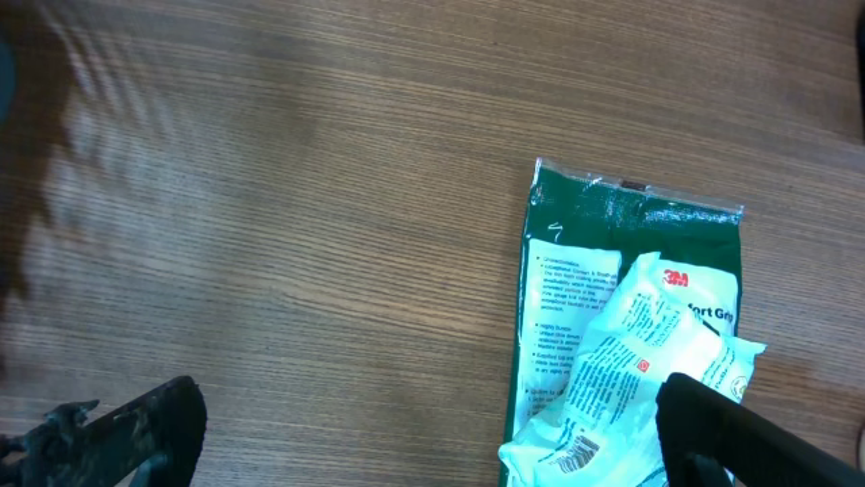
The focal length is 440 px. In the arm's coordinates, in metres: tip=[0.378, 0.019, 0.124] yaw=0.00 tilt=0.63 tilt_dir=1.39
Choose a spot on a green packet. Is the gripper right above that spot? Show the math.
Green packet: at (602, 218)
Going straight down, the gripper lands at: (397, 352)
Offset right in the image ≈ 0.114 m
Offset up in the image ≈ 0.075 m
Image right, in the arm's axes = (cos(yaw), sin(yaw)) = (cos(0.00), sin(0.00)) = (1.000, 0.000)
Image up, in the arm's axes = (-sin(yaw), cos(yaw)) = (0.000, 1.000)
Move = offset right * image right + offset up * image up = 0.114 * (1.000, 0.000) + 0.075 * (0.000, 1.000) = (0.114, 0.075) m
Target = tip + move = (0.378, 0.019) + (0.114, 0.075) = (0.492, 0.094) m
Distance to move = sqrt(0.114^2 + 0.075^2) = 0.136 m
Lined up (within 0.02 m)? 0.136 >= 0.02, so no
